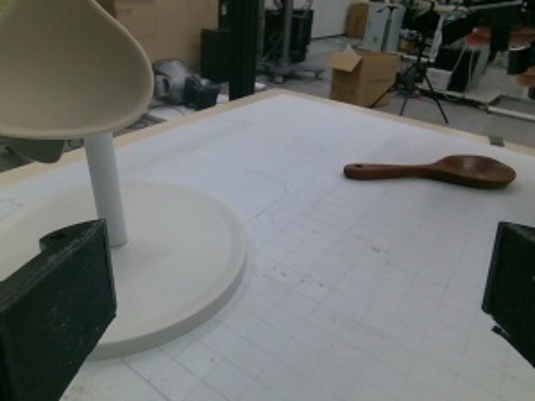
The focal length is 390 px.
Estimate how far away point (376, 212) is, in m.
0.395
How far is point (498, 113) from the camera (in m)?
3.089
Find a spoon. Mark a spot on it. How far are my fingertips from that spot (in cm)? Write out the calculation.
Where the fingertips would meet: pixel (292, 239), depth ≈ 11.4 cm
Spoon: pixel (469, 170), depth ≈ 46.5 cm
Ahead = object depth − fingertip depth = 46.5 − 11.4 = 35.1 cm
Right of the fingertips ≈ 24.3 cm
Down from the fingertips ≈ -5.9 cm
Distance = √(ahead² + right² + down²) = √(35.1² + 24.3² + (-5.9)²) = 43.1 cm
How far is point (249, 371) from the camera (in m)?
0.228
